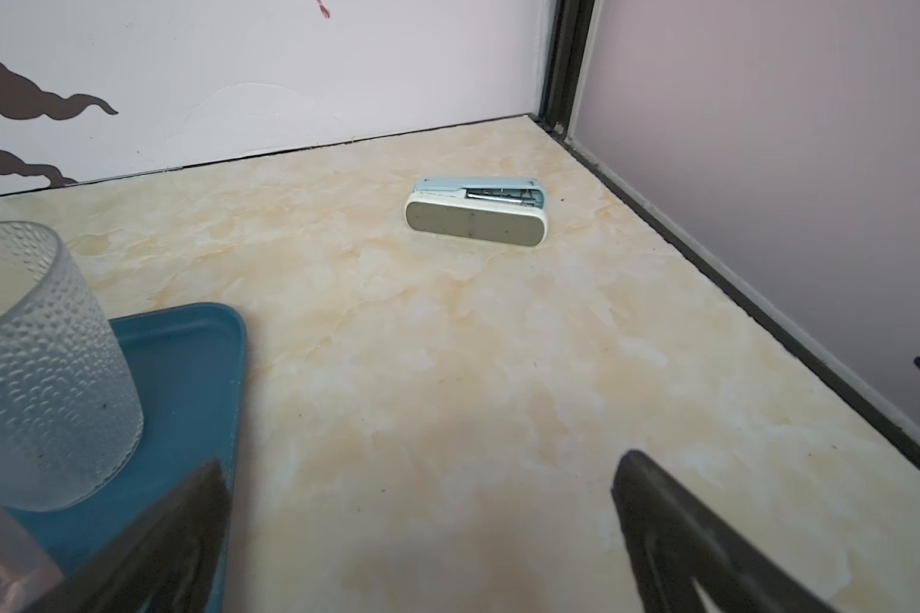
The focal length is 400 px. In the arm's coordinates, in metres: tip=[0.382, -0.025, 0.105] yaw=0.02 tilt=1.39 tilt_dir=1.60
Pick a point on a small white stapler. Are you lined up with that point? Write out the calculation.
Small white stapler: pixel (477, 213)
Where the gripper would land, going straight down: (436, 607)
Error right in the image ~ 0.034 m
Error up in the image ~ 0.209 m
Image right, in the arm's axes = (cos(yaw), sin(yaw)) = (cos(0.02), sin(0.02)) = (1.000, 0.020)
Image up, in the arm's axes = (-sin(yaw), cos(yaw)) = (-0.020, 1.000)
Move = error right * image right + error up * image up = 0.034 * (1.000, 0.020) + 0.209 * (-0.020, 1.000) = (0.030, 0.210) m
Target = tip + move = (0.382, -0.025) + (0.030, 0.210) = (0.412, 0.185) m
Length of the move = sqrt(0.030**2 + 0.210**2) = 0.212 m
Lined up (within 0.02 m)? 0.212 >= 0.02, so no
